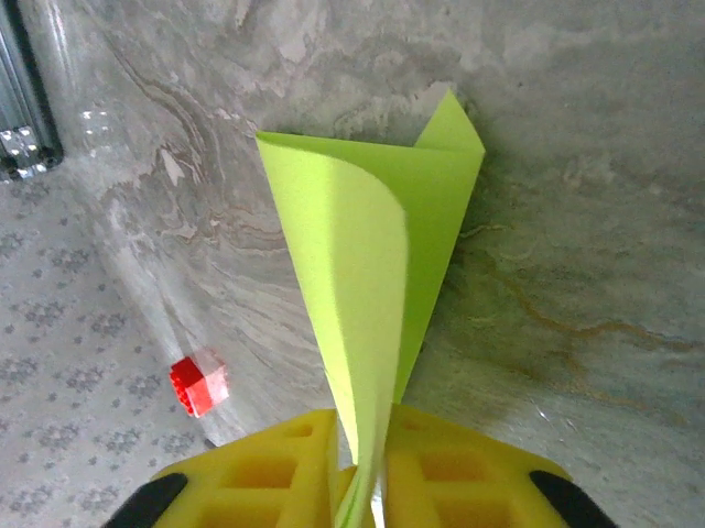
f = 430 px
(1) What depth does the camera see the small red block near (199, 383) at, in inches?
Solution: 16.3 in
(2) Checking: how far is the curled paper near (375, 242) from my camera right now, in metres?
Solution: 0.096 m
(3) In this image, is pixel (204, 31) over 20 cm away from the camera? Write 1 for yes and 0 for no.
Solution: 0
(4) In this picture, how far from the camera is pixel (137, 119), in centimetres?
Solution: 21.5 cm
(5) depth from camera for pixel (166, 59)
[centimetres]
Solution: 15.8 cm
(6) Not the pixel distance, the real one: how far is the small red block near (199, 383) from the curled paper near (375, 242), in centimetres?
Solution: 37.3 cm
